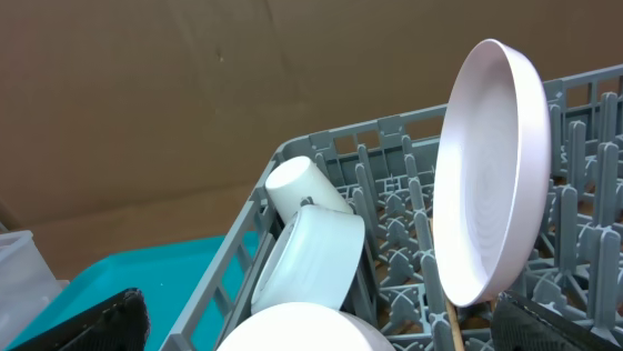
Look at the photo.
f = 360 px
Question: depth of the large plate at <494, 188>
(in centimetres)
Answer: 25.5 cm.

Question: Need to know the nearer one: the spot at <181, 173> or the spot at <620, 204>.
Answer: It looks like the spot at <620, 204> is nearer.

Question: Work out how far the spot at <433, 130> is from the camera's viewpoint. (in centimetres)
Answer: That's 45.5 cm.

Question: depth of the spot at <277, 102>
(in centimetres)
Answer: It's roughly 60.7 cm from the lens.

